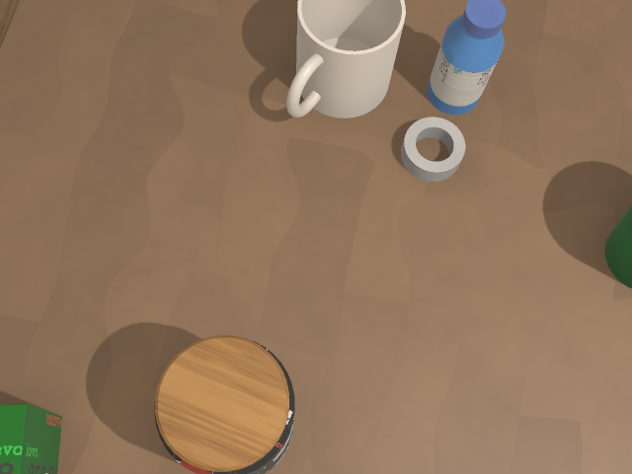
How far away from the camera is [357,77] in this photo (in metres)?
0.570

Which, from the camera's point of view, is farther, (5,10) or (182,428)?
(5,10)

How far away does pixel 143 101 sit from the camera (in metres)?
0.628

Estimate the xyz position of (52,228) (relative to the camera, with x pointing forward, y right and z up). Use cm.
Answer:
(58.6, -21.2, 0.7)

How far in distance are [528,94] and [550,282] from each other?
0.570ft

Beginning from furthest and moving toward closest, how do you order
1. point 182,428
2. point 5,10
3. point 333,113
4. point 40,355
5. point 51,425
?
point 5,10 → point 333,113 → point 40,355 → point 51,425 → point 182,428

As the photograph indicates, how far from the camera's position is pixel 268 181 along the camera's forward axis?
1.991 feet

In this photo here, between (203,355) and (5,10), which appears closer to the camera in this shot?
(203,355)

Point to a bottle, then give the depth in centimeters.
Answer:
(467, 57), 55.8 centimeters

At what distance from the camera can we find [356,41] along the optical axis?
65.2cm

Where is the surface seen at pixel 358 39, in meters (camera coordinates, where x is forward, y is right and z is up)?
(0.650, 0.038, 0.177)

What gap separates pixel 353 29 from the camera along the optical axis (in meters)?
0.639

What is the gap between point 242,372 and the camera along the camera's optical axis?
42.4cm

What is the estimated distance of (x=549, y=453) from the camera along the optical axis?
1.773 feet

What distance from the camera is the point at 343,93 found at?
0.591 m

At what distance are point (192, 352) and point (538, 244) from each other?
1.026ft

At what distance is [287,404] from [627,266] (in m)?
0.301

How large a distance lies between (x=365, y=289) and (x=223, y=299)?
0.113 m
